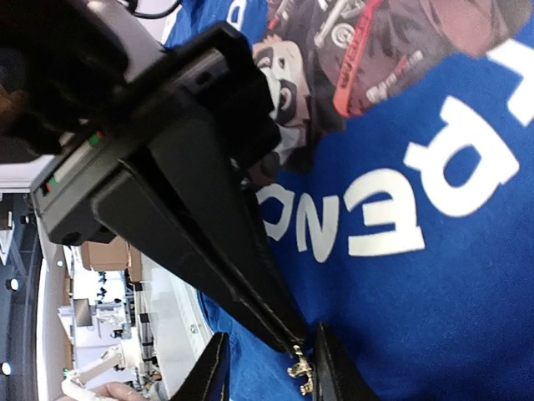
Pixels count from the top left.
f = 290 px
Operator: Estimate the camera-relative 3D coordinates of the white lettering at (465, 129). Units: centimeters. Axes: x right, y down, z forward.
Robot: [5.8, -1.9, 6.6]
